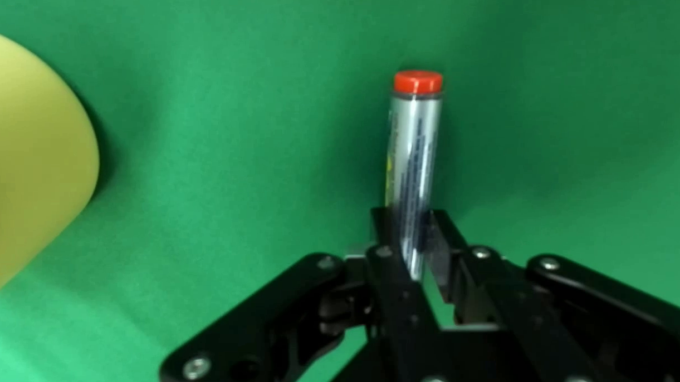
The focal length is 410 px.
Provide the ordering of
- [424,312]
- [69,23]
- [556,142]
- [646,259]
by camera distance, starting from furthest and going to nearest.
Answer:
[646,259] → [556,142] → [69,23] → [424,312]

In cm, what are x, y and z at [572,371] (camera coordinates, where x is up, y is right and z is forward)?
(-3.2, 4.1, 7.3)

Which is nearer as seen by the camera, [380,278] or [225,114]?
[380,278]

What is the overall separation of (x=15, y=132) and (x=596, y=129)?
0.211 meters

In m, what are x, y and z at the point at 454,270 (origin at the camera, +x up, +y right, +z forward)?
(-0.026, 0.037, 0.132)

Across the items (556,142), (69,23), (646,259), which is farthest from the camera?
(646,259)

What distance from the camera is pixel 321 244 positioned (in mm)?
196

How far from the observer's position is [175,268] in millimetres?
200

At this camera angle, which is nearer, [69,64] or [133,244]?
[69,64]

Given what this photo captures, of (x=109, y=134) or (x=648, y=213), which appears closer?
(x=109, y=134)

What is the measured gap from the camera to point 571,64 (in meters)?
0.159

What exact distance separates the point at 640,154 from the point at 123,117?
219 millimetres

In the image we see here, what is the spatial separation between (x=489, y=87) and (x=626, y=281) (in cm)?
13.3

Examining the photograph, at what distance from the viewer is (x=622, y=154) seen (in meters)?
0.178

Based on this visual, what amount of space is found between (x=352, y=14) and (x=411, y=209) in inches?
3.01

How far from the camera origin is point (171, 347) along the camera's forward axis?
0.225 metres

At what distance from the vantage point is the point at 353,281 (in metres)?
0.121

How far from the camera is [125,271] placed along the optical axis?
20.0 centimetres

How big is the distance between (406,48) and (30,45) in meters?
0.141

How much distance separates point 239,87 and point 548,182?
0.140m

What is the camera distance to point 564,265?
0.120 metres

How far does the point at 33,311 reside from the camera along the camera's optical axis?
21.1 centimetres

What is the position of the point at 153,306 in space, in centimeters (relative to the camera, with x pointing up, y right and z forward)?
(-6.0, -9.6, 21.1)
